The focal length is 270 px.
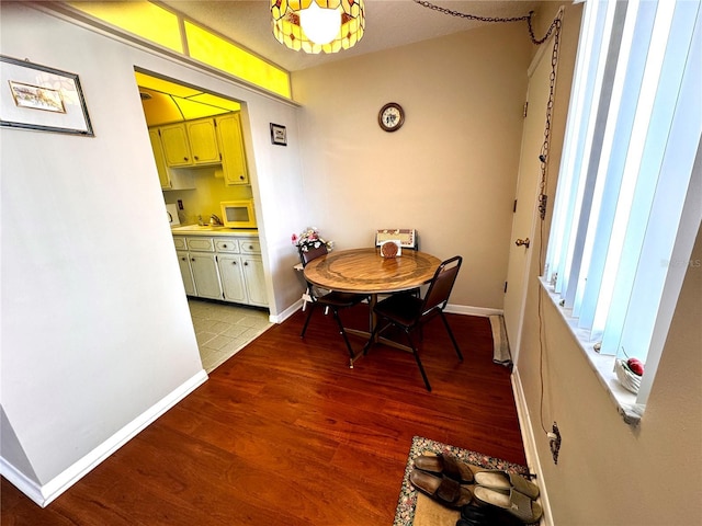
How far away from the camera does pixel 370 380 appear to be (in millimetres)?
1978

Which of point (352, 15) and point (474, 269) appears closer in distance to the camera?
point (352, 15)

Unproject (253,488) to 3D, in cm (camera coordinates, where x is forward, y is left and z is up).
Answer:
(132, 47, -109)

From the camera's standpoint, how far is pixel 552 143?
144cm

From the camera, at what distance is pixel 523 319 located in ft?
5.85

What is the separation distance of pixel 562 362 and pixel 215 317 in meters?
3.13

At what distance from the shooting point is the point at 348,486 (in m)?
1.30

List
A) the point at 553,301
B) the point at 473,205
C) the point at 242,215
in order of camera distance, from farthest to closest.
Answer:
the point at 242,215 → the point at 473,205 → the point at 553,301

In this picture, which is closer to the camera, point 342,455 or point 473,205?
point 342,455

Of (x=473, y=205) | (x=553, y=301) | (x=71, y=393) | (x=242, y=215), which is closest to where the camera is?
(x=553, y=301)

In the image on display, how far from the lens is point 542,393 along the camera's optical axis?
1286mm

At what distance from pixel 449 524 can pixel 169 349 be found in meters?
1.85

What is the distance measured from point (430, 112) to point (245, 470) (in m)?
3.02

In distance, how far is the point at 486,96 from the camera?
7.80ft

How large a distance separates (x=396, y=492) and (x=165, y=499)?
1094 mm

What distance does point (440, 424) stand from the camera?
5.25ft

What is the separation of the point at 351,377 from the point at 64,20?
98.3 inches

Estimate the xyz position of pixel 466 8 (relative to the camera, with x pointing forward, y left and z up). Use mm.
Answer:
(2016, -854, 1883)

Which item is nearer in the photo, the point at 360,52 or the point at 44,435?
the point at 44,435

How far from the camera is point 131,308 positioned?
1.61 meters

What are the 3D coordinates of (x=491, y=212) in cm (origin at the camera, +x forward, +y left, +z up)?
(258, -133, 48)

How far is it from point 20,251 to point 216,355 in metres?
1.51

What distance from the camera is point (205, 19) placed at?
78.4 inches
